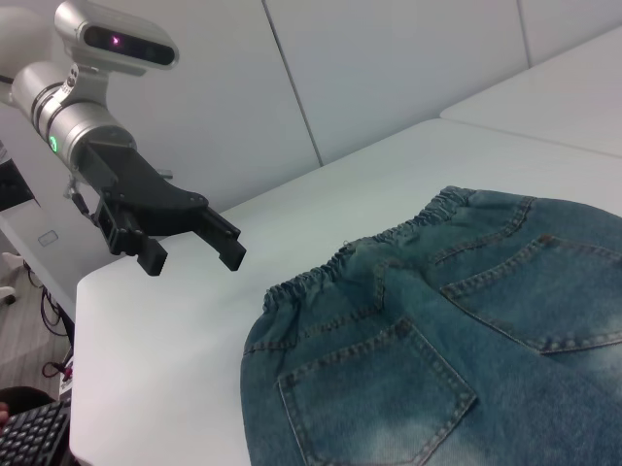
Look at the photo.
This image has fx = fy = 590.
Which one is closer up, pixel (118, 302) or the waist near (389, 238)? The waist near (389, 238)
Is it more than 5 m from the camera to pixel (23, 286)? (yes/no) No
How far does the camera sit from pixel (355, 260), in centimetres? 51.6 cm
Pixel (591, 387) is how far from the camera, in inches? 13.4 in
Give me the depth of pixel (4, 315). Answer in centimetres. 264.5 cm
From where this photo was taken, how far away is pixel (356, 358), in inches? 17.1 in
